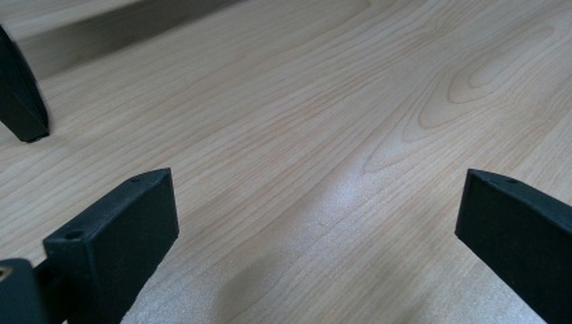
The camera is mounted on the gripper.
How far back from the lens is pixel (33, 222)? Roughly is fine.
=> 17 cm
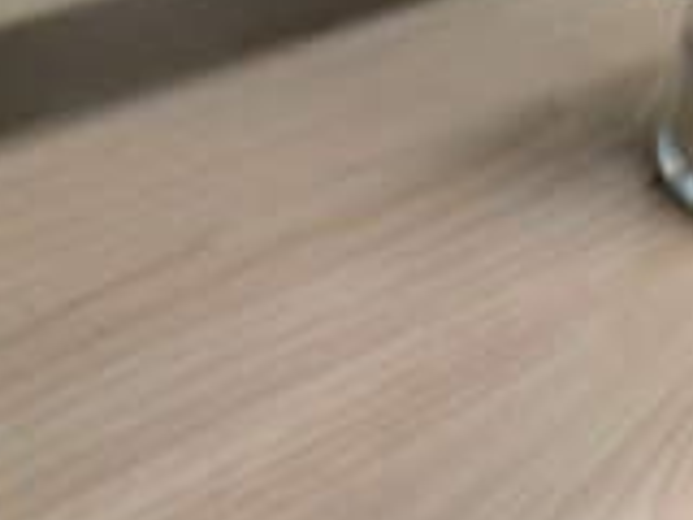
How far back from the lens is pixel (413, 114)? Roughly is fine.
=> 39 cm
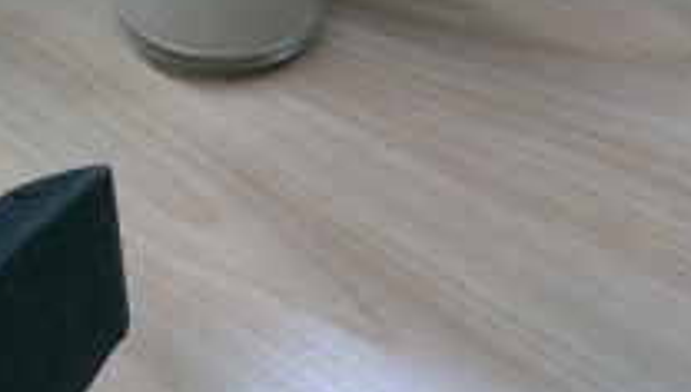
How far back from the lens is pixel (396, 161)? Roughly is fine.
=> 16 cm
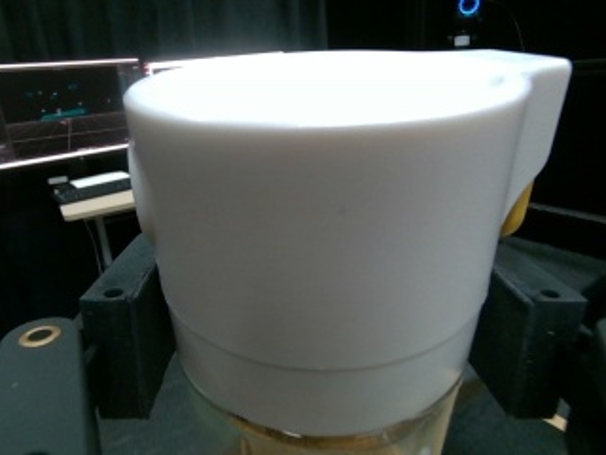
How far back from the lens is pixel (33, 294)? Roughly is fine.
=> 159 cm
